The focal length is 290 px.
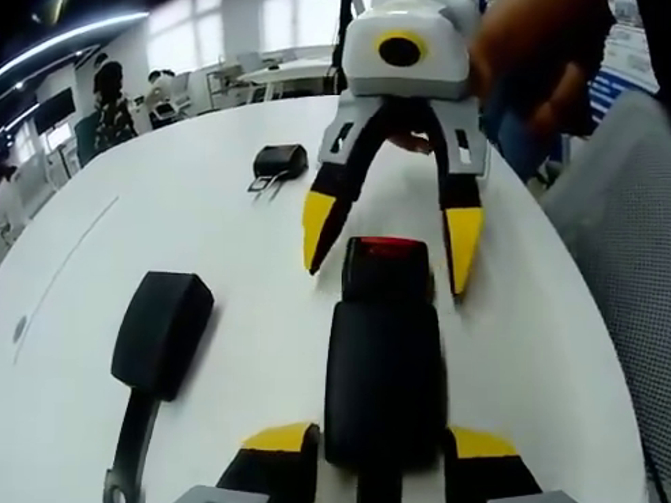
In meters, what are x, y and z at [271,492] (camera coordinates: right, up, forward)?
(-0.019, -0.059, 0.053)

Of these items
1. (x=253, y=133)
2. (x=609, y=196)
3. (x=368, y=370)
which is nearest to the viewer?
(x=368, y=370)

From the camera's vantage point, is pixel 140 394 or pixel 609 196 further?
pixel 609 196

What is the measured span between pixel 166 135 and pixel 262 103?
0.813ft

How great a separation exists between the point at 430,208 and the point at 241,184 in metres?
0.20

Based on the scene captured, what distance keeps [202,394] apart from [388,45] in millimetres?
221

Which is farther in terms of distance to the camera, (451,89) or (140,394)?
(451,89)

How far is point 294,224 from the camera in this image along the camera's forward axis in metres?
0.23

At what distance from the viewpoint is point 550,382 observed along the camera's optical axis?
0.11m

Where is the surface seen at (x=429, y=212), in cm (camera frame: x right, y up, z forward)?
(7.8, 3.4, 23.3)

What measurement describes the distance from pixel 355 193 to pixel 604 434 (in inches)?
8.49

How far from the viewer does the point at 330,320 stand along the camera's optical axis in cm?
16.0

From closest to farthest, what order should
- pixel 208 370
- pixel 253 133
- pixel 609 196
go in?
pixel 208 370, pixel 609 196, pixel 253 133

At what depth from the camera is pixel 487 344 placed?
0.14 m

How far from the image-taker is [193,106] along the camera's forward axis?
11.840 ft

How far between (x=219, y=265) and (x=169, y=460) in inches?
5.39

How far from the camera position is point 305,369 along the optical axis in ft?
0.45

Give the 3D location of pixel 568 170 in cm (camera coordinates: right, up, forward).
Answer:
(23.7, 9.7, 22.3)

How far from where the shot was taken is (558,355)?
12.4 cm

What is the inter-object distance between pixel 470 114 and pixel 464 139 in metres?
0.02

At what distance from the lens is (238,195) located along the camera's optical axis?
0.922 feet

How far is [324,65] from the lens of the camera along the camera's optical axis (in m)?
1.55

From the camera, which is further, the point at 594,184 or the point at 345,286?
the point at 594,184
